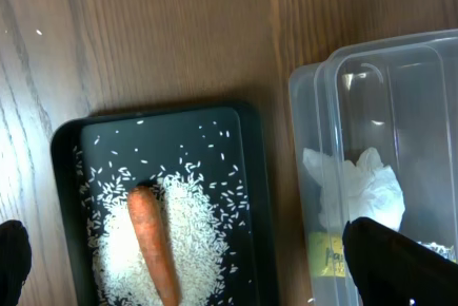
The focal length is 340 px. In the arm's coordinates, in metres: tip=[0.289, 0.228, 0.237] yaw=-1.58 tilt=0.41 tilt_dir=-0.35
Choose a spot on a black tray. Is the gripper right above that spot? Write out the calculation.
Black tray: pixel (166, 130)
Going straight down, the gripper lands at: (147, 132)
Error right in the picture ≈ 0.019 m
Error up in the picture ≈ 0.001 m
Picture right, in the arm's axes = (cos(yaw), sin(yaw)) = (cos(-1.58), sin(-1.58)) = (-0.009, -1.000)
Picture up, in the arm's axes = (-sin(yaw), cos(yaw)) = (1.000, -0.009)
Move = error right × picture right + error up × picture up = 0.019 × (-0.009, -1.000) + 0.001 × (1.000, -0.009) = (0.001, -0.019) m
Goal = tip + move = (0.289, 0.228) + (0.001, -0.019) = (0.290, 0.209) m
Length of the move = √(0.001² + (-0.019)²) = 0.019 m
Lined up (within 0.02 m)? 0.019 < 0.02, so yes
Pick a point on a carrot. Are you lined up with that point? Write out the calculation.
Carrot: pixel (143, 209)
Going straight down, the gripper lands at: (147, 132)
Error right in the picture ≈ -0.004 m
Error up in the picture ≈ -0.070 m
Picture right, in the arm's axes = (cos(yaw), sin(yaw)) = (cos(-1.58), sin(-1.58)) = (-0.009, -1.000)
Picture up, in the arm's axes = (-sin(yaw), cos(yaw)) = (1.000, -0.009)
Move = error right × picture right + error up × picture up = -0.004 × (-0.009, -1.000) + (-0.070) × (1.000, -0.009) = (-0.070, 0.005) m
Goal = tip + move = (0.289, 0.228) + (-0.070, 0.005) = (0.219, 0.233) m
Length of the move = √((-0.070)² + 0.005²) = 0.070 m
Lined up (within 0.02 m)? 0.070 ≥ 0.02, so no
